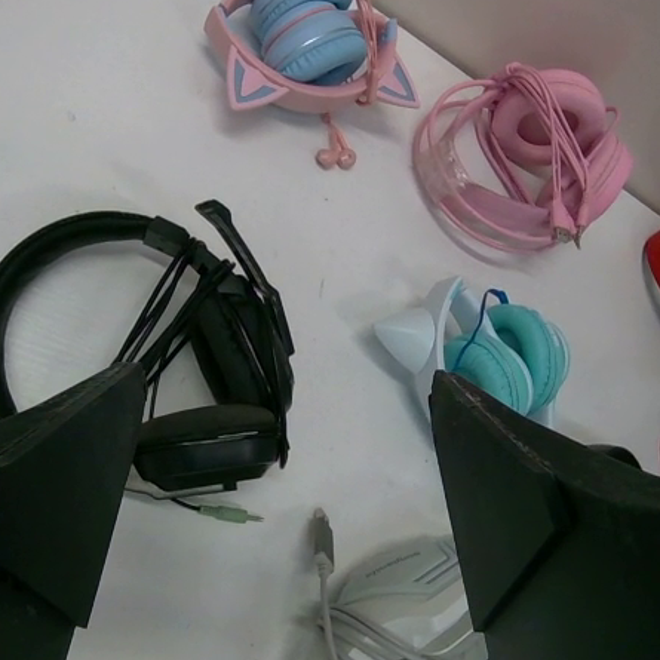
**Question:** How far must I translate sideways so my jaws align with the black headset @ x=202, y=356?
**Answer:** left by 0.060 m

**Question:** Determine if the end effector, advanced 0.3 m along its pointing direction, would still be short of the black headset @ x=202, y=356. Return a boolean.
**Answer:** false

